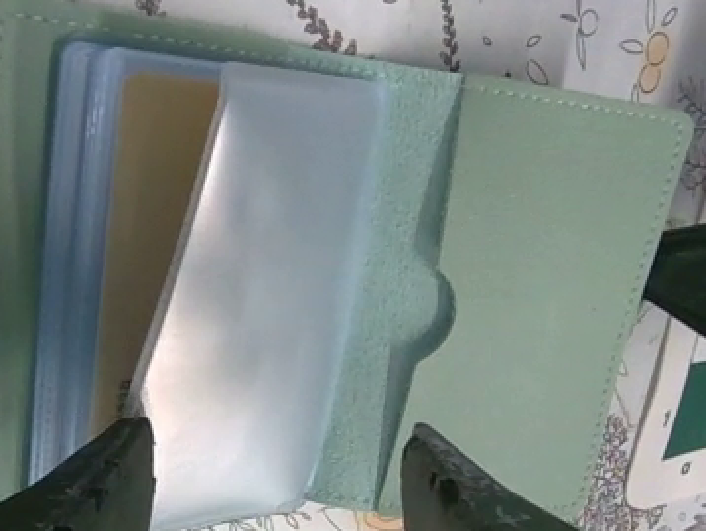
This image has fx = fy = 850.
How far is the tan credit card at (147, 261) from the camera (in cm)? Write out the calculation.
Actual size ~ 5.6 cm
Edge pixels: (133, 373), (172, 75)
Size in pixels = sqrt((172 - 133)**2 + (373 - 75)**2) = 301 px
Distance from the camera = focal length * actual size / size in pixels = 850 * 5.6 / 301 = 15.8 cm
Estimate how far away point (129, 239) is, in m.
0.157
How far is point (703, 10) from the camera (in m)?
0.238
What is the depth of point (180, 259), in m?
0.156
